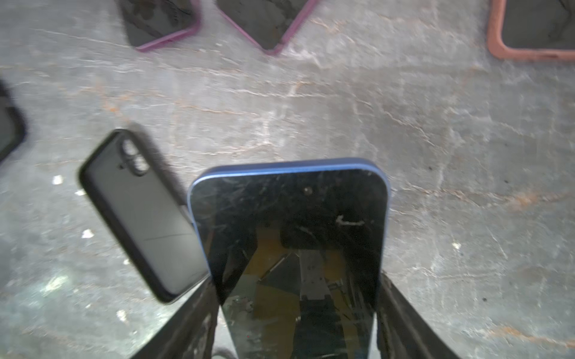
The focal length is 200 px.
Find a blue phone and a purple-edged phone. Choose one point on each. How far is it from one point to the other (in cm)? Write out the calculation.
Blue phone: at (290, 222), depth ≈ 7.7 cm
Purple-edged phone: at (158, 21), depth ≈ 17.6 cm
Offset in the image plane ≈ 18.2 cm
Depth offset = 17.6 − 7.7 = 9.9 cm
Distance = √(offset in the image plane² + depth offset²) = √(18.2² + 9.9²) = 20.7 cm
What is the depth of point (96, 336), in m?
0.210
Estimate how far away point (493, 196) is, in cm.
15.6
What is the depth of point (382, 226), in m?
0.077
